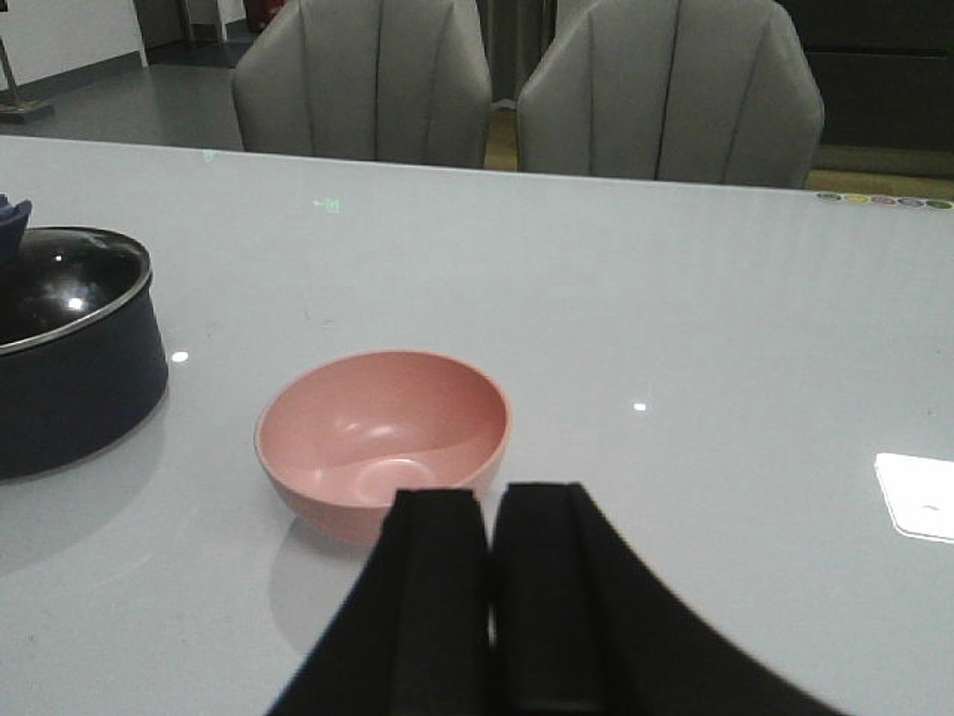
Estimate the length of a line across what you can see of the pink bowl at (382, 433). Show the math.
True size ~ 13.2 cm
Edge pixels: (274, 486), (500, 390)
Size in the image = sqrt((500 - 274)**2 + (486 - 390)**2) = 246 px
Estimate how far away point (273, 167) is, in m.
0.914
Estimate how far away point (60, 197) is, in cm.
82.9
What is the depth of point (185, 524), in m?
0.403
